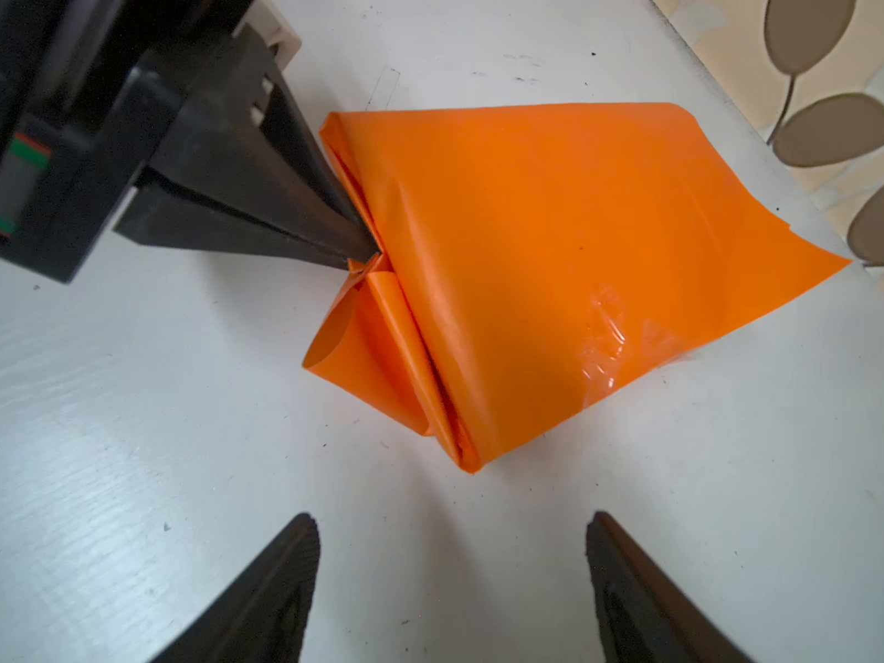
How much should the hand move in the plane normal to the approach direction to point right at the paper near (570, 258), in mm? right 51 mm / up 41 mm
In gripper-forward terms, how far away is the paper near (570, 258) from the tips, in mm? 86 mm
